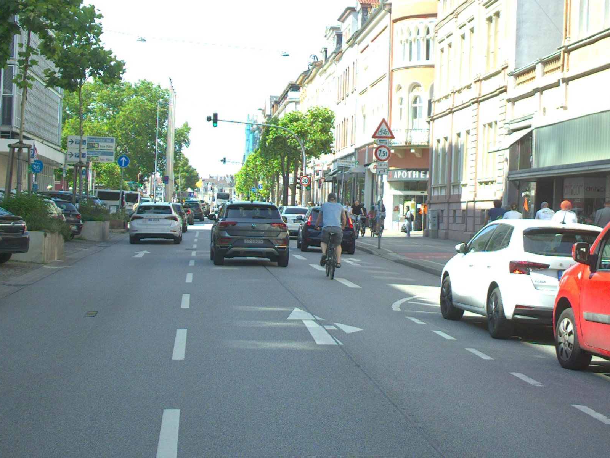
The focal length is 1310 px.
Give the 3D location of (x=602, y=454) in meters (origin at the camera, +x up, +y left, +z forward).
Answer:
(-1.42, -1.89, 8.31)

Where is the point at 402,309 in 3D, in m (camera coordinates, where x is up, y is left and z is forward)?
(-1.20, -1.46, 19.64)

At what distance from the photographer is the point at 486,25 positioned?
2145 inches

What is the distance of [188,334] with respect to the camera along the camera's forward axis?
48.8 ft

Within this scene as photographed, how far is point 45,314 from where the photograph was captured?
17178 mm

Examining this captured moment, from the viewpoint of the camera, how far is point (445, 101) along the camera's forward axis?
6378cm

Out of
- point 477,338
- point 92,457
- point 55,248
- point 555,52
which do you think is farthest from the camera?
point 555,52

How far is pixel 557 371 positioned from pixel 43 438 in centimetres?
598

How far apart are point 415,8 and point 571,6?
100ft

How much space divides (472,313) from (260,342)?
193 inches

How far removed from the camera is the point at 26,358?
492 inches

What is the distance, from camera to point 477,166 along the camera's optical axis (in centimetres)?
5617

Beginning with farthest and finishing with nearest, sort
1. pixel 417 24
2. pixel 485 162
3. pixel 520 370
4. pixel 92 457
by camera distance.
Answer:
pixel 417 24, pixel 485 162, pixel 520 370, pixel 92 457

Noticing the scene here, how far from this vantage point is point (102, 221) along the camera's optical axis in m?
46.2

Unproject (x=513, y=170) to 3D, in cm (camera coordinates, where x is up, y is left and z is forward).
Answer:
(216, -775, 4862)

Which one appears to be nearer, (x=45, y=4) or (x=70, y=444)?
(x=70, y=444)

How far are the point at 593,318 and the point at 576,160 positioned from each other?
27.7m

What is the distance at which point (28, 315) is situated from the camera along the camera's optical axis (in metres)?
17.1

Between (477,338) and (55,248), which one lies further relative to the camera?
(55,248)

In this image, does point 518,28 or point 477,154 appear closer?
point 518,28

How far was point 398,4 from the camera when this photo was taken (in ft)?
260

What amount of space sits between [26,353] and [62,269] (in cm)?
1555

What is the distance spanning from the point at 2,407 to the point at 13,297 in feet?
36.1
